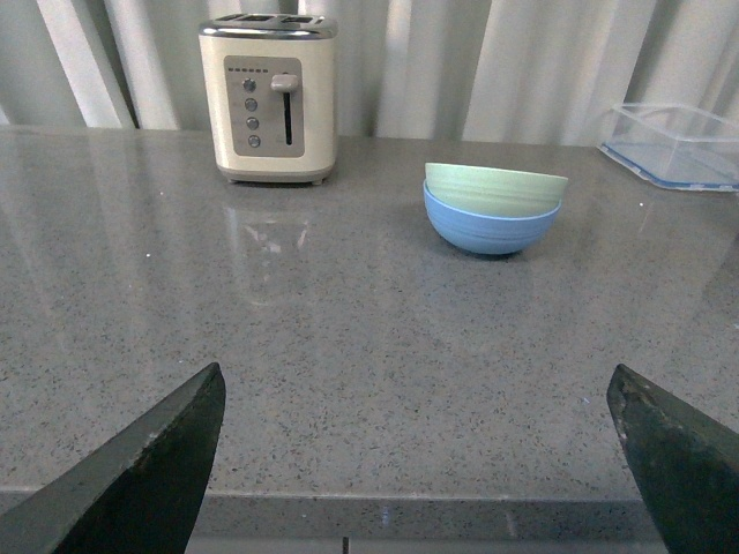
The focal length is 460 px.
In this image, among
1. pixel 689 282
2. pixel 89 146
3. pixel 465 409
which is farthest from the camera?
pixel 89 146

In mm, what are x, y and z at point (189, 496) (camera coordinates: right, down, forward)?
(-33, 39, 84)

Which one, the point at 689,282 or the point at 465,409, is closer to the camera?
the point at 465,409

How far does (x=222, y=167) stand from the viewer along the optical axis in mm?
562

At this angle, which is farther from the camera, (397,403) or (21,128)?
(21,128)

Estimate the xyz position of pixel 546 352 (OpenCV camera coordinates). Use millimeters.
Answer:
(130, 50, 337)

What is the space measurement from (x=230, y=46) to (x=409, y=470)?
458 millimetres

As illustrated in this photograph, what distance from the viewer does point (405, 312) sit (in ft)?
1.216

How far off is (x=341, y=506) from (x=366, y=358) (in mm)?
108

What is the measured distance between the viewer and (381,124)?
0.801m

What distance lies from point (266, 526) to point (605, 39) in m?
0.803

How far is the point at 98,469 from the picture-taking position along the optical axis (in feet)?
0.221

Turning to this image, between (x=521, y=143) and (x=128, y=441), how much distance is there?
844mm

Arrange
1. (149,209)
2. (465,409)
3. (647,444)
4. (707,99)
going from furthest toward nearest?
(707,99)
(149,209)
(465,409)
(647,444)

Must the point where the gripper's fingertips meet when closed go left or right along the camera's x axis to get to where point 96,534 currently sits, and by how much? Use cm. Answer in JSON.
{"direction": "left", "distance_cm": 4.5}

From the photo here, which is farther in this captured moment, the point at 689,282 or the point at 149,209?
the point at 149,209

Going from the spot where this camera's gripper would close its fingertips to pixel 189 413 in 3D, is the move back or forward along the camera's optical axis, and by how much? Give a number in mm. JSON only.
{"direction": "back", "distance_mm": 20}

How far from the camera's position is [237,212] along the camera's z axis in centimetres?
52.1

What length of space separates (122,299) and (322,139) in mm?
298

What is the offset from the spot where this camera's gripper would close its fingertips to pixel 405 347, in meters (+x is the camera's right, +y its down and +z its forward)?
(0.018, 0.025, 0.231)

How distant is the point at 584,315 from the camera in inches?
14.85

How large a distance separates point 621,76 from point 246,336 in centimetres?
74.9

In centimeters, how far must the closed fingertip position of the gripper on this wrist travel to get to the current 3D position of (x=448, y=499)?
16.4

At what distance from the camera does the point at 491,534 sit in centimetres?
24.4

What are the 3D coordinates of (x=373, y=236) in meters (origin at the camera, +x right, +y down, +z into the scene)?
(0.005, -0.050, 0.481)

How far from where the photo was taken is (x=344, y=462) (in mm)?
251

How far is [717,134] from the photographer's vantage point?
2.447ft
